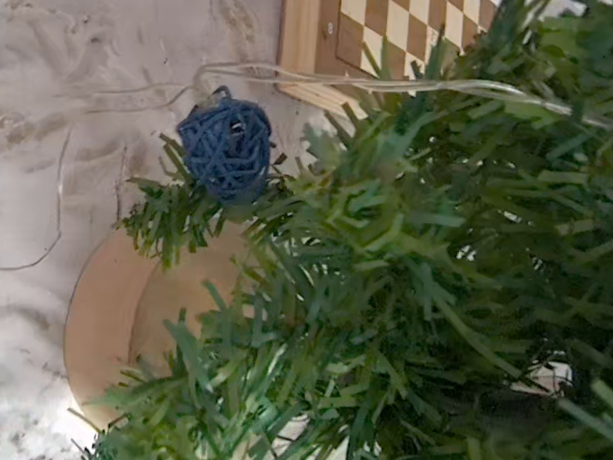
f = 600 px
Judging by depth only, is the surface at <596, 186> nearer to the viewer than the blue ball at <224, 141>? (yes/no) yes
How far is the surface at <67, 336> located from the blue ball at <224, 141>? Somewhere around 133 millimeters.
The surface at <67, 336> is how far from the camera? I'd estimate 260 millimeters.
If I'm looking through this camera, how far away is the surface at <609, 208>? Depth: 147 millimeters.
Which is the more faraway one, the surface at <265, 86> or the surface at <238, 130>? The surface at <265, 86> is more distant.
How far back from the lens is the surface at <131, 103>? 288 millimeters.
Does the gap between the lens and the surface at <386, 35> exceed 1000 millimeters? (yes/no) no
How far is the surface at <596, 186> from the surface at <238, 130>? They're about 90 millimeters apart.
